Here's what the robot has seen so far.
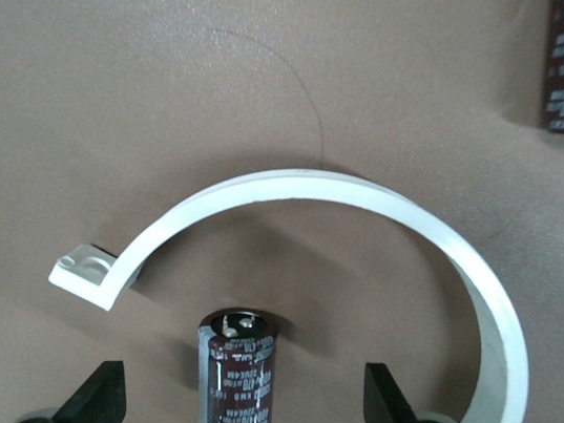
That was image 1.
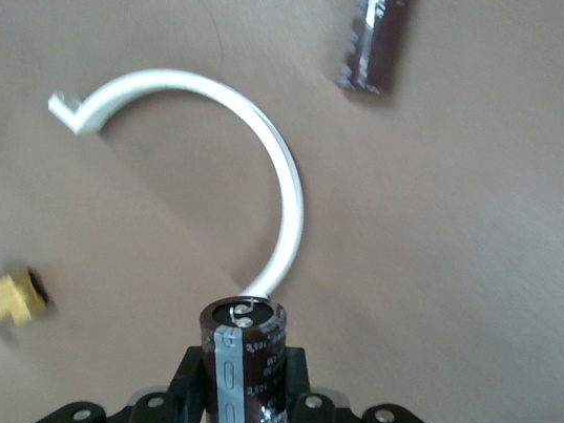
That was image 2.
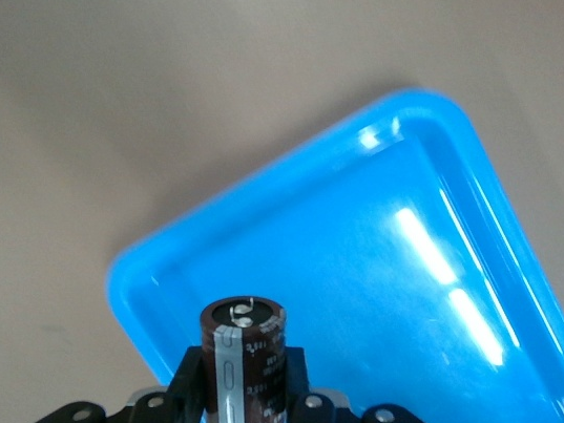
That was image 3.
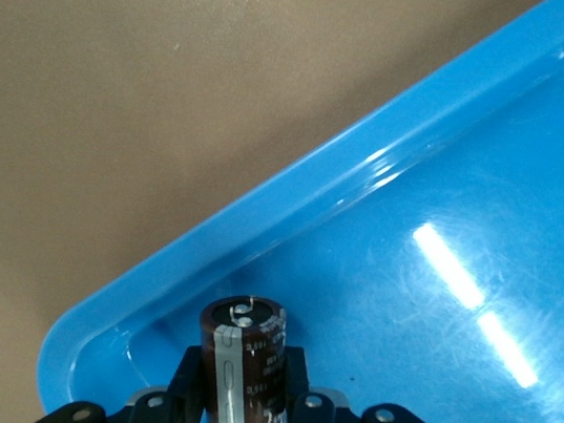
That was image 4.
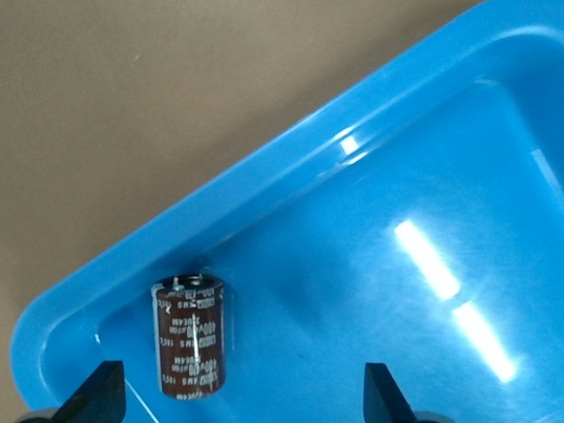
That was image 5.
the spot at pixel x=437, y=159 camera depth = 6.9 inches
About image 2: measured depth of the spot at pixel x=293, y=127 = 9.8 inches
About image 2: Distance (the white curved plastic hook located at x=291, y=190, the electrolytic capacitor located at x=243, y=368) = 4.9 inches
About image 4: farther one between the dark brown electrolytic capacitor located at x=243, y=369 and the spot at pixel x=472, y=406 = The spot at pixel x=472, y=406
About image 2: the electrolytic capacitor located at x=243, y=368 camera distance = 5.0 inches
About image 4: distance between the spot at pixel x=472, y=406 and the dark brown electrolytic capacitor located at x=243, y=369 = 4.1 inches
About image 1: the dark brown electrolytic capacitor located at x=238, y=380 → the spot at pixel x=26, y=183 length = 4.5 inches
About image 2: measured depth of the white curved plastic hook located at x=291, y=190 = 9.2 inches
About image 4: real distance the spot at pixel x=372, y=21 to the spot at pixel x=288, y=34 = 1.2 inches
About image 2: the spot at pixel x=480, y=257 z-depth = 9.6 inches
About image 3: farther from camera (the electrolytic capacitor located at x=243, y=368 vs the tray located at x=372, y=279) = The tray
